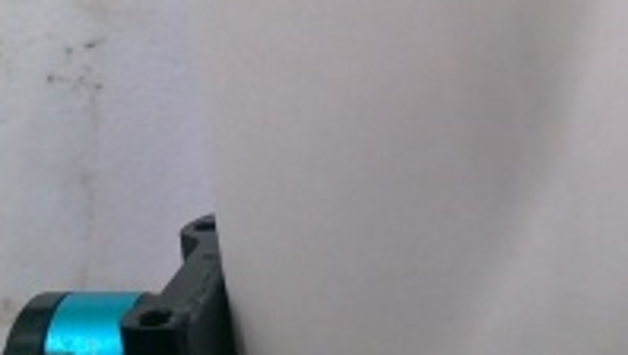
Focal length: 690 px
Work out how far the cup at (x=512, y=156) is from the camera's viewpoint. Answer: 5.1cm.
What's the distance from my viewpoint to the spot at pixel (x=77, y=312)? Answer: 7.7cm.
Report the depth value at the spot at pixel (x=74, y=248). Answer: 18.7cm.
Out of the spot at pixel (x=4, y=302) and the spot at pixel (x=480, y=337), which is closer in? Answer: The spot at pixel (x=480, y=337).
